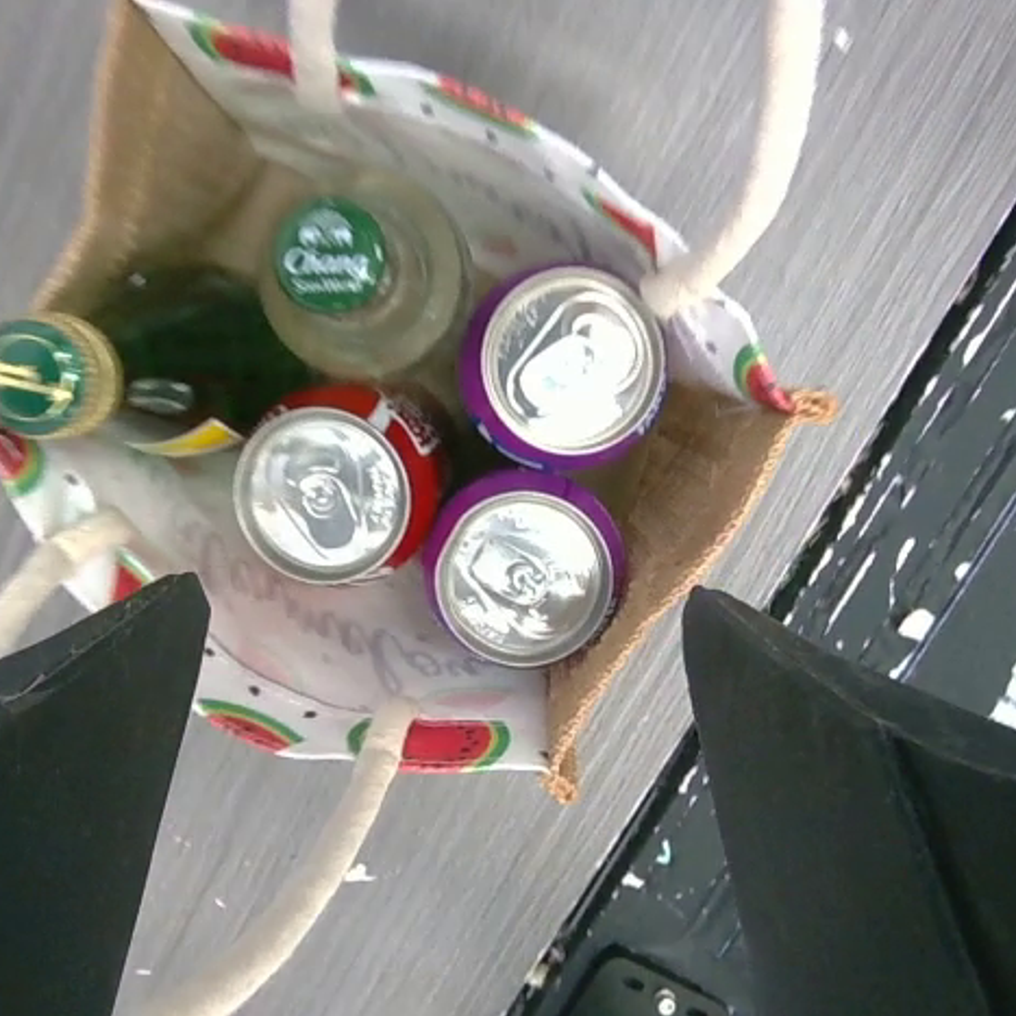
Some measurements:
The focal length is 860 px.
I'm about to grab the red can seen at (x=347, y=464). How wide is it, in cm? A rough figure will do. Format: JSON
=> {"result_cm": 6}
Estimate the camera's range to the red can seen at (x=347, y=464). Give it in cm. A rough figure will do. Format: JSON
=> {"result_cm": 26}
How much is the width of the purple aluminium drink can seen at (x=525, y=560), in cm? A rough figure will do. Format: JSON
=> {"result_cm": 6}
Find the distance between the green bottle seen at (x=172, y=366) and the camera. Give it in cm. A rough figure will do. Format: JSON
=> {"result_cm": 23}
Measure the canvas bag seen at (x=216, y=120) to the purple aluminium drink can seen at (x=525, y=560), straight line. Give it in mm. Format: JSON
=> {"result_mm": 174}
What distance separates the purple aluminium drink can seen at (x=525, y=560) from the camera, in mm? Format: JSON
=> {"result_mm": 253}
